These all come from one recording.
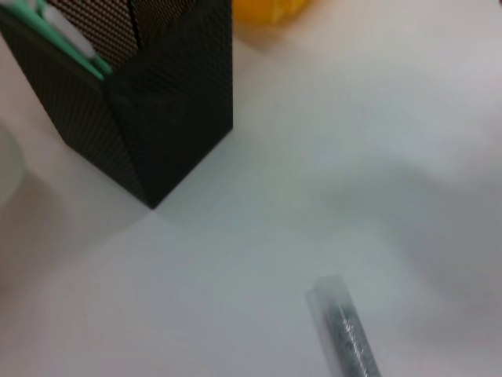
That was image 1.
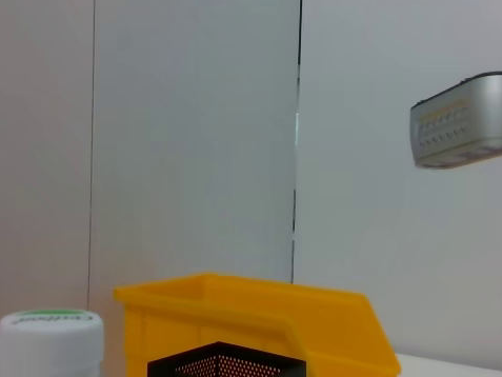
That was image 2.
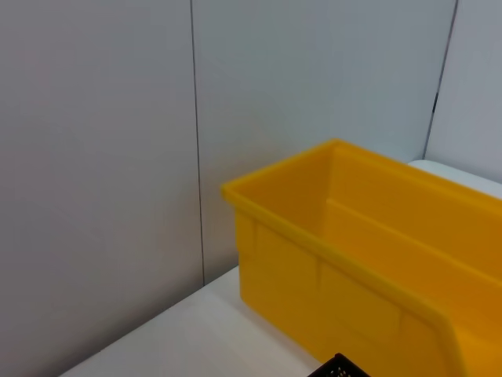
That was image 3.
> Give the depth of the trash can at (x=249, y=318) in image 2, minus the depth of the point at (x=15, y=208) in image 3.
18.7 cm.
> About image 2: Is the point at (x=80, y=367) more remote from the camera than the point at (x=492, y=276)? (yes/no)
No.
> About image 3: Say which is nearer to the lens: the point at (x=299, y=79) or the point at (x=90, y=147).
The point at (x=90, y=147).
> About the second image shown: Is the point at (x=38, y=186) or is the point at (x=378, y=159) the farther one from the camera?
The point at (x=378, y=159).
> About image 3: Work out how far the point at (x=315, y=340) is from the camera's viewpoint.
35.5 cm.
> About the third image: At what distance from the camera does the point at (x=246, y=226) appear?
36.2 cm.
